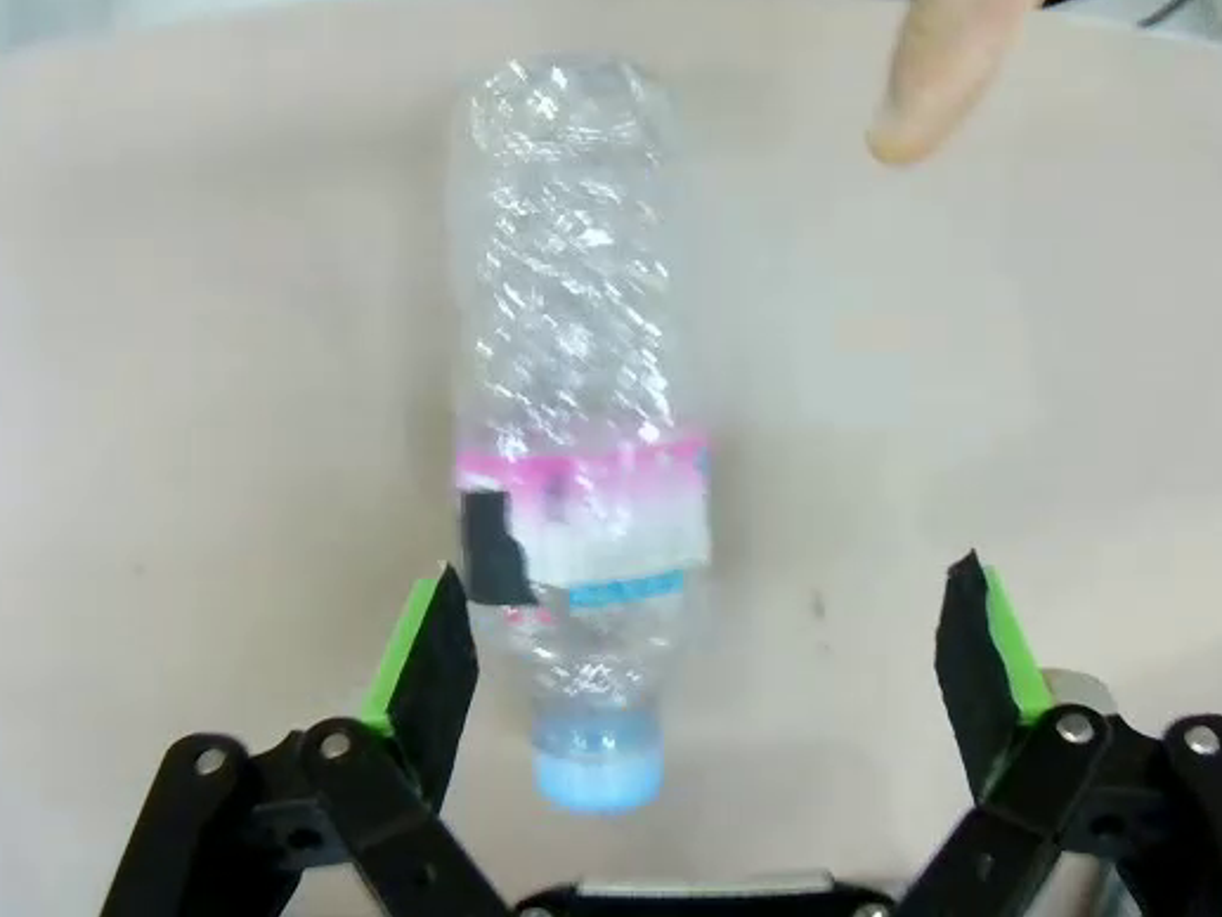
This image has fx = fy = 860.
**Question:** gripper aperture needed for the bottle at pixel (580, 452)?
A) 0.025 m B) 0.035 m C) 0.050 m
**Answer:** C) 0.050 m

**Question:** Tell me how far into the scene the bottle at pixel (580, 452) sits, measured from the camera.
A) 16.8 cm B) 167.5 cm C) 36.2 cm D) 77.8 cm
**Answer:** A) 16.8 cm

